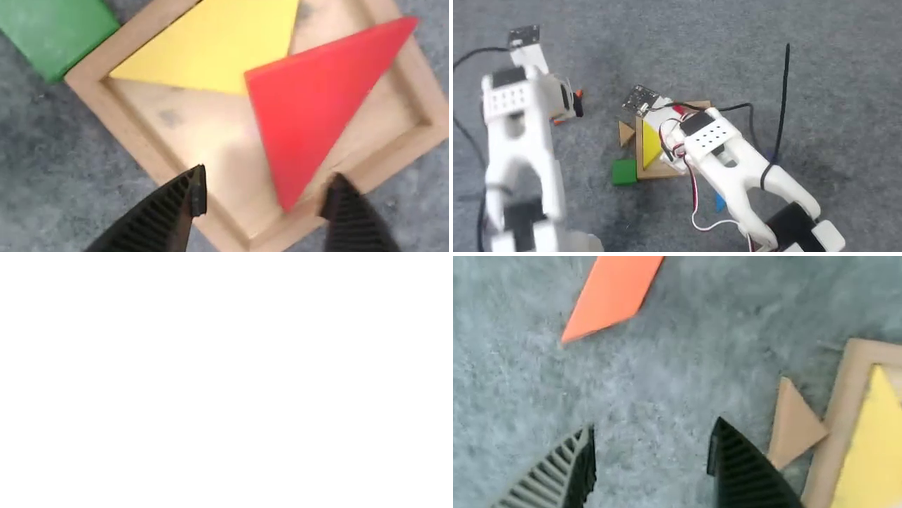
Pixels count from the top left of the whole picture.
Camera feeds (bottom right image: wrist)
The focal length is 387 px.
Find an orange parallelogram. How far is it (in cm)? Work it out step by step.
Location: (622, 274)
Edges: (595, 261), (649, 288)
Size in pixels = √((649 − 595)² + (288 − 261)²) = 60 px
True size ≈ 2.5 cm
Distance = focal length × true size / size in pixels = 387 × 2.5 / 60 = 16.1 cm
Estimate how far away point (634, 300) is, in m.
0.165
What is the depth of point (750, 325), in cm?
17.1
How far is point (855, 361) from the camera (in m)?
0.173
